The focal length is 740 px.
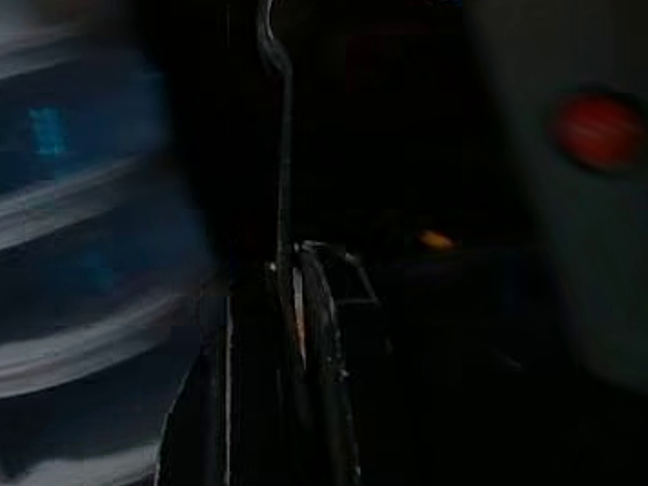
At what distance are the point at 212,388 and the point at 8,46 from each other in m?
0.458

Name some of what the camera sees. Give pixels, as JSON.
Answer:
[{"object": "thin metal utensil handle", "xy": [284, 126]}, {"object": "red button", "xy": [605, 131]}]

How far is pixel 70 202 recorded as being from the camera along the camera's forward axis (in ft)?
1.617

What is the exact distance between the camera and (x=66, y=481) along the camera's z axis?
0.517 m

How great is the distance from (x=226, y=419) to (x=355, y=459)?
0.017 meters

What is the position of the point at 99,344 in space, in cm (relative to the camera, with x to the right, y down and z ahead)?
(-15.8, 7.1, 50.8)

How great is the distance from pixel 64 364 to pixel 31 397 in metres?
0.045

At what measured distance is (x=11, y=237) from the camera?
1.571 ft

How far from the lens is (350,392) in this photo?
0.256 feet

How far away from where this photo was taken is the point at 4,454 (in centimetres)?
51.6

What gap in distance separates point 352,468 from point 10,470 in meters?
0.519

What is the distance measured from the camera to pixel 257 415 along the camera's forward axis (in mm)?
78

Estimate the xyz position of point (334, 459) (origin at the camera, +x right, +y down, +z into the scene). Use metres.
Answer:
(0.001, 0.021, 0.076)

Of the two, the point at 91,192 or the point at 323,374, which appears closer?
the point at 323,374

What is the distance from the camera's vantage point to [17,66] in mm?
470

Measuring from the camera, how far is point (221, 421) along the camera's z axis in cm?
8.4
